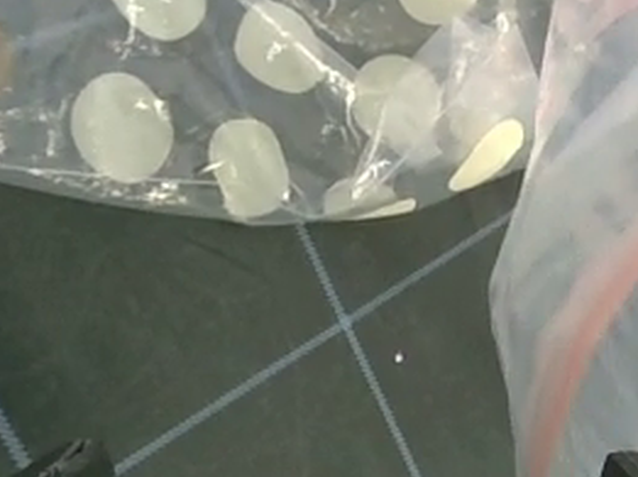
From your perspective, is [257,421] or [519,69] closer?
[257,421]

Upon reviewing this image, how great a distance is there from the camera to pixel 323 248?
0.972ft

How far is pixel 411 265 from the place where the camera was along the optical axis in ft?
1.032

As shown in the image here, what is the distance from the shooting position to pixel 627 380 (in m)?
0.362

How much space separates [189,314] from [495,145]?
0.121 meters

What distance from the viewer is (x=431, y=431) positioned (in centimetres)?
31.0

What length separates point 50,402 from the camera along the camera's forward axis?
0.244 metres

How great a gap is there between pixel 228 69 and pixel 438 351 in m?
0.113

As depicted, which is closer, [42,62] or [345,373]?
[42,62]

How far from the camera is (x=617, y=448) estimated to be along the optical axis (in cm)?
35.3

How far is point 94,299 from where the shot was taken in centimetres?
25.4

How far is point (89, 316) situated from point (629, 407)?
0.214 meters

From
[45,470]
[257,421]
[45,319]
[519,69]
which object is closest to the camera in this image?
[45,470]

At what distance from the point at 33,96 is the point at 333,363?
0.373 ft

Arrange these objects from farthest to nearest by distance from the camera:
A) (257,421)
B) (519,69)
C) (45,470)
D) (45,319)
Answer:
(519,69) > (257,421) > (45,319) > (45,470)

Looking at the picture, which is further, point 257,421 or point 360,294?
point 360,294

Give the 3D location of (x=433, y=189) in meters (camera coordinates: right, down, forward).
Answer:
(0.037, -0.015, 0.309)

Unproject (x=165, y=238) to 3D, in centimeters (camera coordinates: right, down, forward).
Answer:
(-4.2, 0.1, 26.8)

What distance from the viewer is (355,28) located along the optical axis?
29.5 cm

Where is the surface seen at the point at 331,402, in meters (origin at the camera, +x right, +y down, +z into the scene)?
(0.004, 0.050, 0.290)

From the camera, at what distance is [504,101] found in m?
0.330

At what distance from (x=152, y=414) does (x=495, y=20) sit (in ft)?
0.583

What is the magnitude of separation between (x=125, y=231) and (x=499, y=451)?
151 mm
